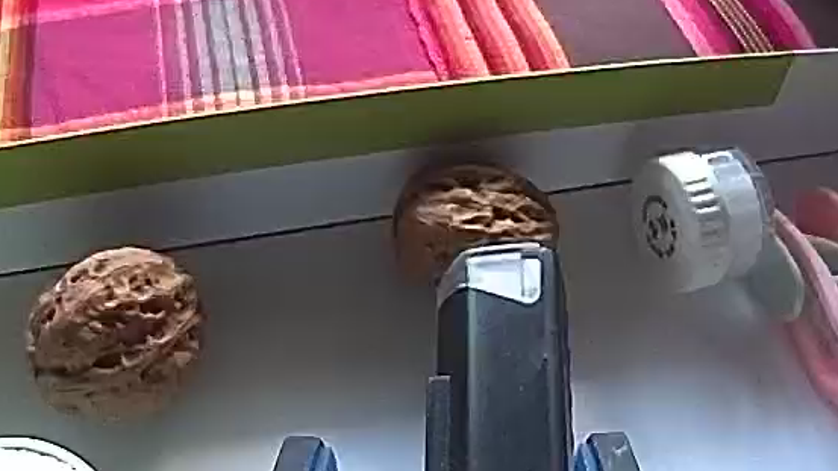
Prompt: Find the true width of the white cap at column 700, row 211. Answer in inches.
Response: 1.1 in

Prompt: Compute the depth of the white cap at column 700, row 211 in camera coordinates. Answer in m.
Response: 0.165 m

